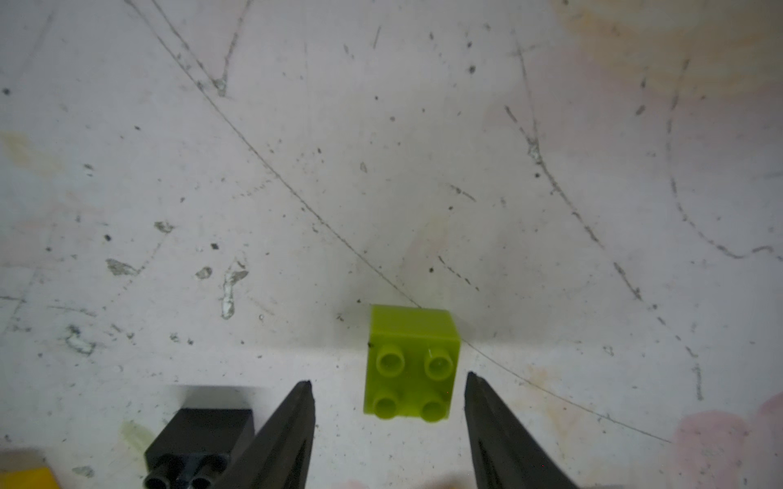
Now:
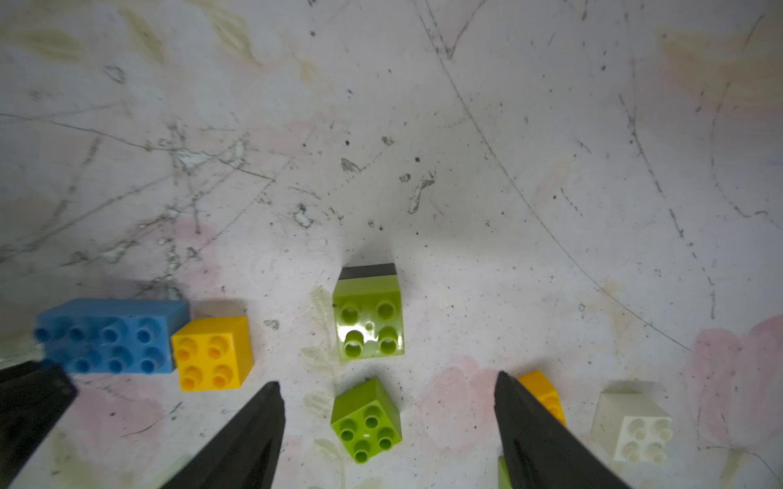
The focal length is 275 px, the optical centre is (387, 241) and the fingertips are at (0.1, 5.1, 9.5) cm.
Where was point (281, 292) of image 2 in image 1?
[83, 434]
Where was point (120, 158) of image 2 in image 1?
out of view
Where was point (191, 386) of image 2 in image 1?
out of view
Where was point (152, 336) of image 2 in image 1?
out of view
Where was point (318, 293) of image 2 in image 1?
[131, 429]
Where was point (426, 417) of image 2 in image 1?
out of view
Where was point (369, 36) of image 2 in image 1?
[90, 81]
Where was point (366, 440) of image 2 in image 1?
out of view
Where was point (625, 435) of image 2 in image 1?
out of view
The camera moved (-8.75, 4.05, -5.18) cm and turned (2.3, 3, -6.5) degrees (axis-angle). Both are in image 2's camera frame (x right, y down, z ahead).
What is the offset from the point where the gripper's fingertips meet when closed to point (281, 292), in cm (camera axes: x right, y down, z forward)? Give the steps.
In image 1: (83, 434)
Lens distortion: small
Corrected for the turn = (83, 434) rotated by (-2.3, -3, 6.5) degrees = (16, 424)
Parallax in x = 16 - 281 = -265 px
Pixels from centre = 16 - 387 = -371 px
Depth = (focal length · move right - pixels from centre · move ahead) / parallax = (275 · (-8.75) - (-371) · (-5.18)) / (-265) = (-2406.25 - 1921.78) / (-265) = -4328.03 / (-265) = 16.3 cm
Right of the camera ≈ -6.3 cm
Down from the camera ≈ 2.8 cm
Offset = (right, down, depth) - fingertips = (-6.3, 2.8, 16.3) - (0.1, 5.1, 9.5) = (-6.4, -2.3, 6.8) cm
Is that point where the fingertips would close? no
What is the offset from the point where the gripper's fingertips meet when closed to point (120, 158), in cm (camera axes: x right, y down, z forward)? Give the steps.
In image 1: out of view, so can't triangulate
Depth by eye ≈ 14.5 cm
Right of the camera ≈ -14.1 cm
Down from the camera ≈ -4.1 cm
Offset = (right, down, depth) - fingertips = (-14.1, -4.1, 14.5) - (0.1, 5.1, 9.5) = (-14.2, -9.2, 5.0) cm
Is that point where the fingertips would close? no
